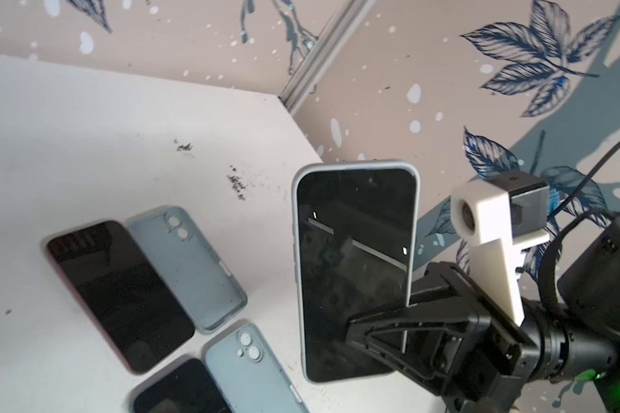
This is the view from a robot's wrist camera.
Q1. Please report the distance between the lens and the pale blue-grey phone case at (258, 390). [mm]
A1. 354 millimeters.

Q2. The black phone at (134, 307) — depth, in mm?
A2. 313 millimeters.

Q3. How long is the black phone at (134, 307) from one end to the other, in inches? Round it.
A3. 6 inches.

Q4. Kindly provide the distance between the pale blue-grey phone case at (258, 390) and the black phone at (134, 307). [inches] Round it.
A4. 6 inches.

